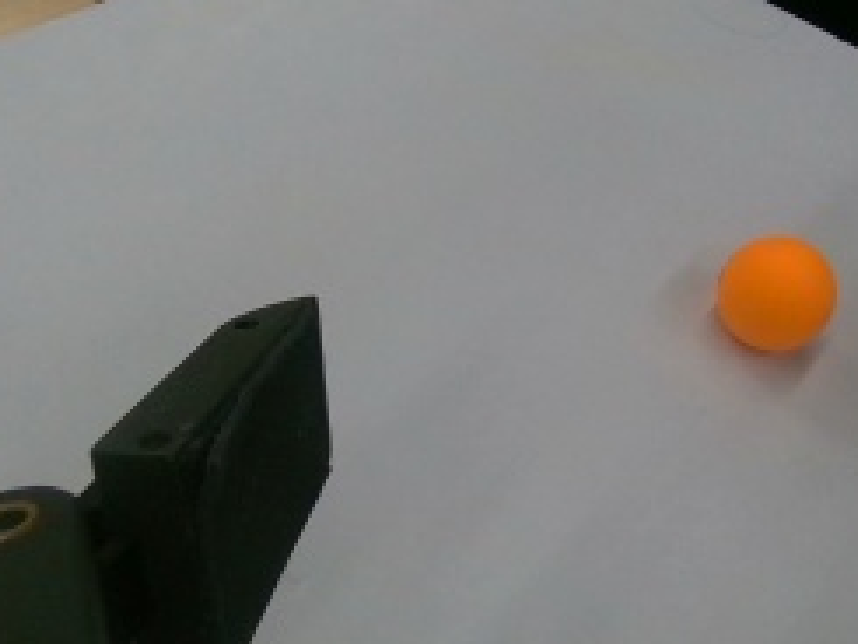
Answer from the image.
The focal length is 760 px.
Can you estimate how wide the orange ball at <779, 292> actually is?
0.038 metres
